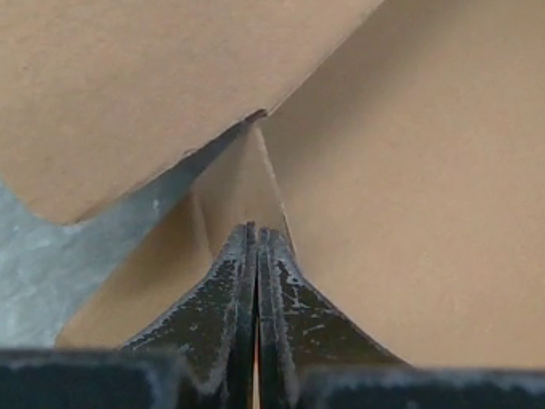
> Which of the spot at <465, 77> and the spot at <298, 198> is at the front, depth-wise?
The spot at <298, 198>, by the look of it.
> i need the depth for the spot at <135, 122>
It's 12.6 centimeters away.
> is the camera less than 30 centimeters away from the spot at <342, 24>
Yes.
